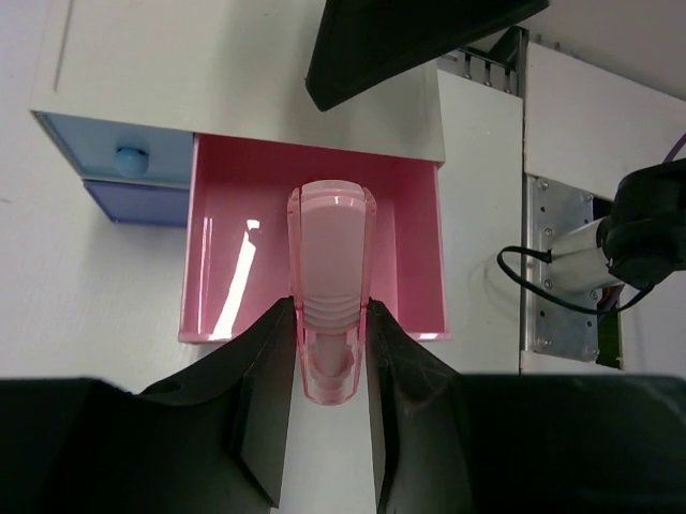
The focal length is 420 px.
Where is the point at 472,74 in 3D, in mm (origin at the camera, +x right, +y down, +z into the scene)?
(159, -232, 529)

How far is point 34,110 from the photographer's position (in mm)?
207

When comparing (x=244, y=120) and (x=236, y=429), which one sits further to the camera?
(x=244, y=120)

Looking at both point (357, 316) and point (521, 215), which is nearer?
point (357, 316)

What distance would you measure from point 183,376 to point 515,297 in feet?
1.38

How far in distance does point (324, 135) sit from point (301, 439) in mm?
247

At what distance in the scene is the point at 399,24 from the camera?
0.13m

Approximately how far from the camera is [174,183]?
291 mm

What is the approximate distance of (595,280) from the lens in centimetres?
40.8

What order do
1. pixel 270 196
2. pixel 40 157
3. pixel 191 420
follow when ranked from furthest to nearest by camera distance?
pixel 40 157 > pixel 270 196 > pixel 191 420

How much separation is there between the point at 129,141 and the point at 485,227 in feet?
1.16

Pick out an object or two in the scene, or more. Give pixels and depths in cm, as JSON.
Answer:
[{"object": "open pink drawer", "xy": [226, 278], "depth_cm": 28.6}, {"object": "blue drawer", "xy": [116, 172], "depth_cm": 27.3}]

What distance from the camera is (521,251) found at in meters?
0.44

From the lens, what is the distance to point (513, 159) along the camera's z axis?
495 mm

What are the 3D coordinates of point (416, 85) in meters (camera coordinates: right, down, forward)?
(0.046, -0.115, 0.278)

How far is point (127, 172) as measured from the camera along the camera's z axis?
25.4 cm

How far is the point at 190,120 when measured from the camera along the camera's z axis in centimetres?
22.9

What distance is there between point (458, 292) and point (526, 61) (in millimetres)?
331
